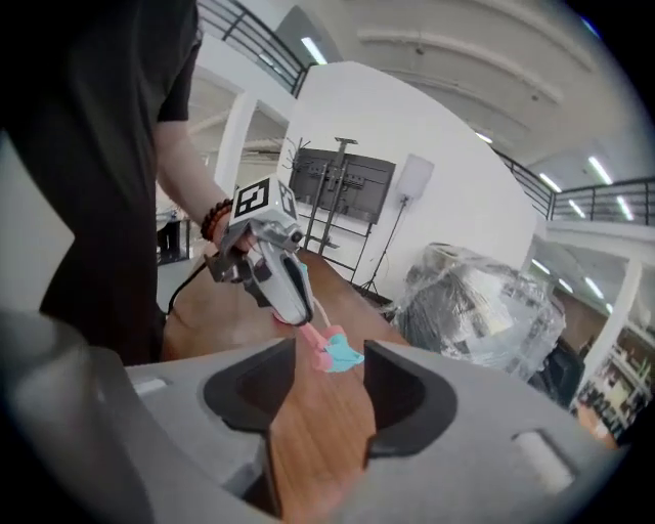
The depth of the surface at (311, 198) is 1.7m.
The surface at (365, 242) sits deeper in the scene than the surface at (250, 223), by 1.6m.
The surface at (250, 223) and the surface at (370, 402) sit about 0.4m from each other.
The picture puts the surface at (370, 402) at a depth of 0.2m.
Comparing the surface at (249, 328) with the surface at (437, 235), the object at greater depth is the surface at (437, 235).
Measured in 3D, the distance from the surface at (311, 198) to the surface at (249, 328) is 1.7m.
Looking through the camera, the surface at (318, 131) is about 1.7m away.
